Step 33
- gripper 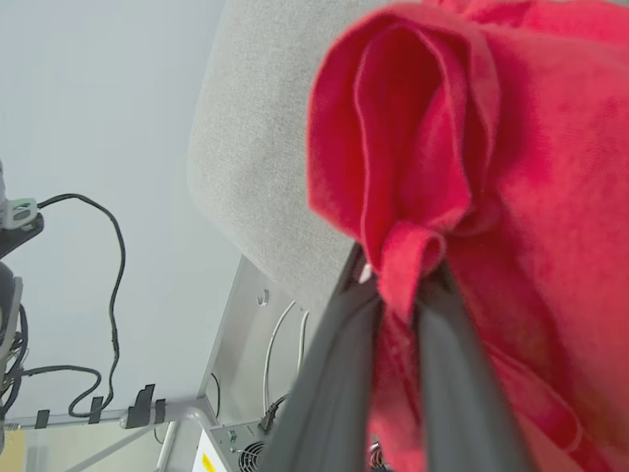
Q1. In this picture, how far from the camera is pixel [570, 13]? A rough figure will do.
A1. about 131 mm

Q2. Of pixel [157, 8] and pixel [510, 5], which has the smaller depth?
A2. pixel [510, 5]

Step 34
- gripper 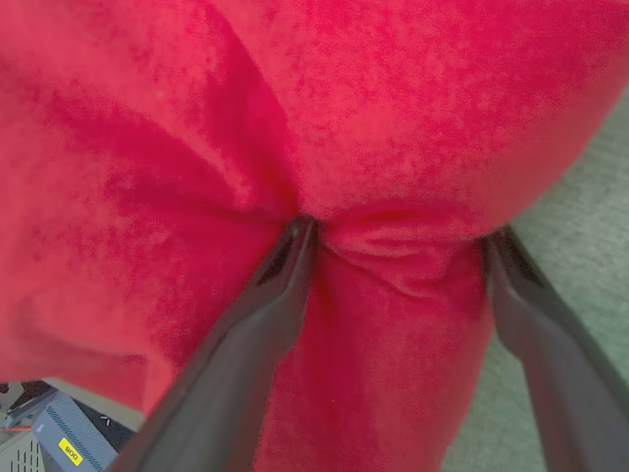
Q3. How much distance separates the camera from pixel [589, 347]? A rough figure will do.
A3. about 65 mm

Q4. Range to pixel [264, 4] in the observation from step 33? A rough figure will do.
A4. about 405 mm

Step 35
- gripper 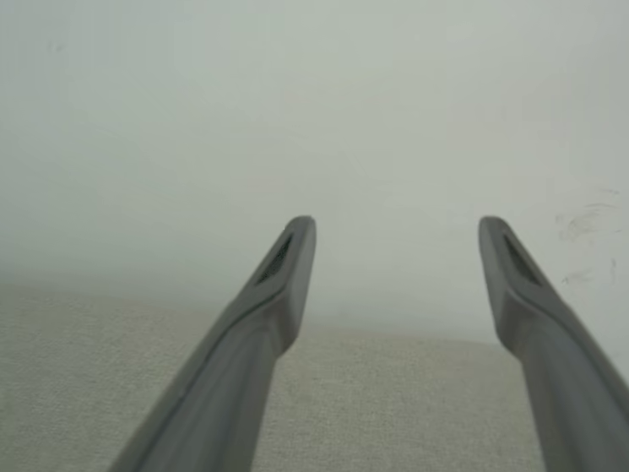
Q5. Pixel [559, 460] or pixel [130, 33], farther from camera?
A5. pixel [130, 33]

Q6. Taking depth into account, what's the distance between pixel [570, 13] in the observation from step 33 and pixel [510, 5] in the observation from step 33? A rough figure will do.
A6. about 25 mm

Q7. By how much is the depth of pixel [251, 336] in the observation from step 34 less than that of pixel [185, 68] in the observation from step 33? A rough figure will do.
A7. 711 mm

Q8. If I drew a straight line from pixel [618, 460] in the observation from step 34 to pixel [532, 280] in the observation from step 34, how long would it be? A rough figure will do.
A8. about 35 mm

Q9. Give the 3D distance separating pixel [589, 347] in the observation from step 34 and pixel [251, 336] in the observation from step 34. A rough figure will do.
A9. about 58 mm

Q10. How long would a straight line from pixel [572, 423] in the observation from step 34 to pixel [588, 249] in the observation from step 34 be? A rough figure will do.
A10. about 36 mm

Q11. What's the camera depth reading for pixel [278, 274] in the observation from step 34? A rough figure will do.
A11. about 91 mm

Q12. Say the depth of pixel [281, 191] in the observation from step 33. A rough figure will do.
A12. about 330 mm

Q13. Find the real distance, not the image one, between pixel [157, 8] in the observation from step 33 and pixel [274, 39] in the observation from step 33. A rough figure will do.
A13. about 534 mm

